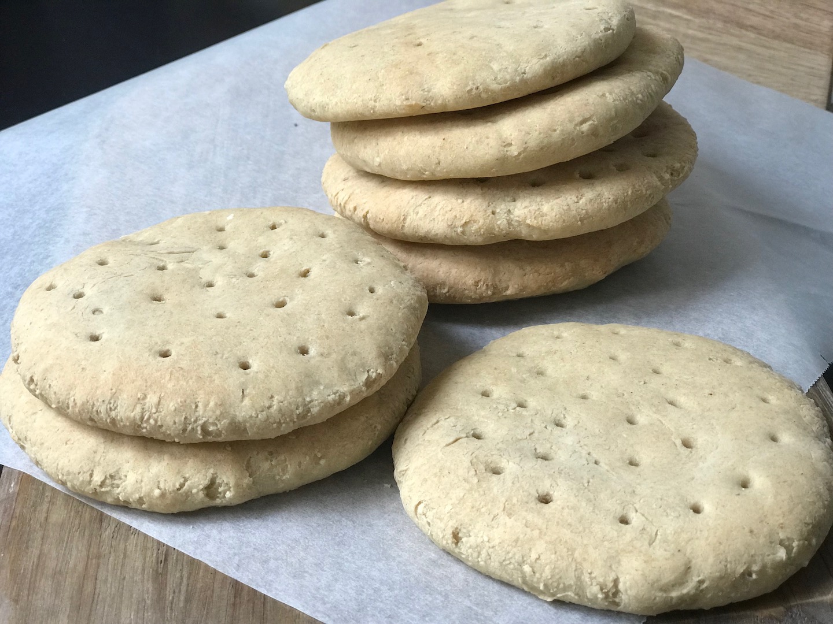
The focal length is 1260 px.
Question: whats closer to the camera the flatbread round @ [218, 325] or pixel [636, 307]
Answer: the flatbread round @ [218, 325]

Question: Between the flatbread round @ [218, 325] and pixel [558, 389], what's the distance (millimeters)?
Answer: 100mm

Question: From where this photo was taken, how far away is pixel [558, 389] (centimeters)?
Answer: 36.7cm

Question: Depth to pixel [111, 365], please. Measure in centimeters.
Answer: 34.2cm

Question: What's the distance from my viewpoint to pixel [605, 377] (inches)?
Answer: 14.6in

